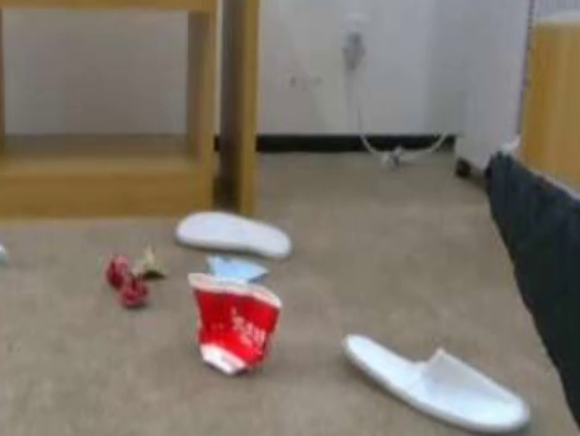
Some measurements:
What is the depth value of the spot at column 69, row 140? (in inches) 67.6in.
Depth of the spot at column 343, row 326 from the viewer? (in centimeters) 113.2cm.
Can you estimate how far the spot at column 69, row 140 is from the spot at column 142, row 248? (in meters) 0.536m.
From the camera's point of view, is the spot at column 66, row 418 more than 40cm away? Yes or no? Yes.
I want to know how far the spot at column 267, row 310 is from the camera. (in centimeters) 93.4cm.
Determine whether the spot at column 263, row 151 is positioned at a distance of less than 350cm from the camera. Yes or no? Yes.
